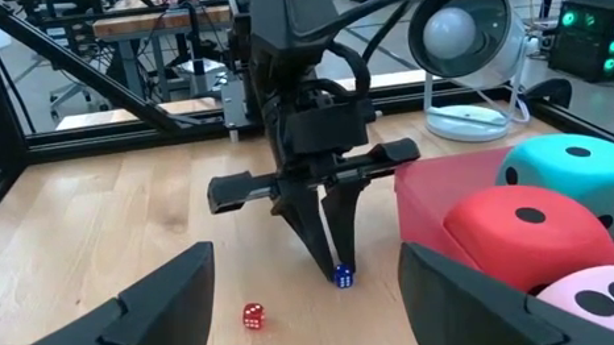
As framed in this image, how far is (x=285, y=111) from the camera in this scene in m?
0.330

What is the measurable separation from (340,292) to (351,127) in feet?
0.428

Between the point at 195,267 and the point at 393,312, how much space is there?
0.265 m

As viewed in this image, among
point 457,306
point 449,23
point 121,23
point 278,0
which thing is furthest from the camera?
point 121,23

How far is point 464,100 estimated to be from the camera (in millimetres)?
660

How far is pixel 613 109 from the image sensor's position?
263.8 cm

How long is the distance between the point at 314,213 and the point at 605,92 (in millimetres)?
3193

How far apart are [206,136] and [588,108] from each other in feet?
9.070

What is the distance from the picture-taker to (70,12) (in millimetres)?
1734

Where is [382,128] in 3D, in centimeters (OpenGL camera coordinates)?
(10.4, 6.1, -61.3)

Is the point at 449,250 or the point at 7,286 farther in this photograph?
the point at 7,286

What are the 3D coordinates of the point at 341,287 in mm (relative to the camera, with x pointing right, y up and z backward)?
(28, -93, -346)

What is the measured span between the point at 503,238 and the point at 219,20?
1740 millimetres

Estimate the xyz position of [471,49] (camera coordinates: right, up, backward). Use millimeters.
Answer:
(185, 139, -506)

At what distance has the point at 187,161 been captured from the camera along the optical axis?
55.8 centimetres

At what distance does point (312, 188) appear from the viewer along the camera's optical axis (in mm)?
341

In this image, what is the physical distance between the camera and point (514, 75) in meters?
0.547

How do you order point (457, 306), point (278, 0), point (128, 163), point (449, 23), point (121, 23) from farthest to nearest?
point (121, 23) > point (128, 163) > point (449, 23) > point (278, 0) > point (457, 306)

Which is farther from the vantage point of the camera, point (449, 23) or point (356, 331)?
point (449, 23)

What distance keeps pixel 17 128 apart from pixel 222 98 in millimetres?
291

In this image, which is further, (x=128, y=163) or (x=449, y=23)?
(x=128, y=163)

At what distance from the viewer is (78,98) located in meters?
2.944

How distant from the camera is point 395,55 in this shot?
3.649 m
